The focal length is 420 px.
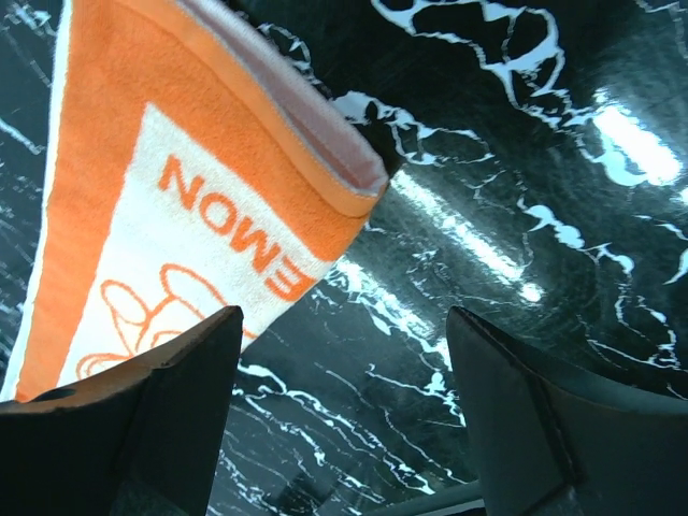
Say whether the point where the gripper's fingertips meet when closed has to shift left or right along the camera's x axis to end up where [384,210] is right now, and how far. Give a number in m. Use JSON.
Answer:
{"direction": "right", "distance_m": 0.020}

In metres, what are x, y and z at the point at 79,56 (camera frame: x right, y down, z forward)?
(-0.134, -0.103, 0.207)

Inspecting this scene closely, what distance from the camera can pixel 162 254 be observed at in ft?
0.913

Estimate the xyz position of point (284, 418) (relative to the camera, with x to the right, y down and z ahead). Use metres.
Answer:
(-0.055, 0.133, 0.357)

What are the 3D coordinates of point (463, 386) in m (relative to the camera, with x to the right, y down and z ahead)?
(0.036, 0.038, 0.130)

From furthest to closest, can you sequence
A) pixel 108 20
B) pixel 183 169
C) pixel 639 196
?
pixel 183 169 → pixel 108 20 → pixel 639 196

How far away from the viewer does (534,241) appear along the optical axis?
0.192 metres

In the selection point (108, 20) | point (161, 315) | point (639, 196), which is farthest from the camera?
point (161, 315)

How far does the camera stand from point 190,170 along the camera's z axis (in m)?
0.229

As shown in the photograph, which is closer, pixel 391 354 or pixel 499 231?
pixel 499 231

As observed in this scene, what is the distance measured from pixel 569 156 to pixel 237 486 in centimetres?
48.1

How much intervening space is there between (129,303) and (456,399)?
25.3 cm

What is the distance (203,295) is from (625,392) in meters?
0.258

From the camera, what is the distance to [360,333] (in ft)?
0.875

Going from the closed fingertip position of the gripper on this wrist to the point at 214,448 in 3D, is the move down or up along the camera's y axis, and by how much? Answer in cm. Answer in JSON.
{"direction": "down", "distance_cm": 3.4}

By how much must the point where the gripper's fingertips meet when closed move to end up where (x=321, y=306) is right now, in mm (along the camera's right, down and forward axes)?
(-15, 9, 117)

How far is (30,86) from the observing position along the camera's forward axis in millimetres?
254

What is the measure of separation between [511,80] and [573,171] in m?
0.045

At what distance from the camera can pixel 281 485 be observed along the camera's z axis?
17.04 inches

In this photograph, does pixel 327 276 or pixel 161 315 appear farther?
pixel 161 315

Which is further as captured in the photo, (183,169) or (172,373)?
(183,169)

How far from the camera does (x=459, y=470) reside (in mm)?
309

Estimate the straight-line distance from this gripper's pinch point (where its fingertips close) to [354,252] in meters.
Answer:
0.088

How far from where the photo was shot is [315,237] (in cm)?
20.8

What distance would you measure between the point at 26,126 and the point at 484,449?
32.9cm

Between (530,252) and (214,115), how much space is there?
0.163m

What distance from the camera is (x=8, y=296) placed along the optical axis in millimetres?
421
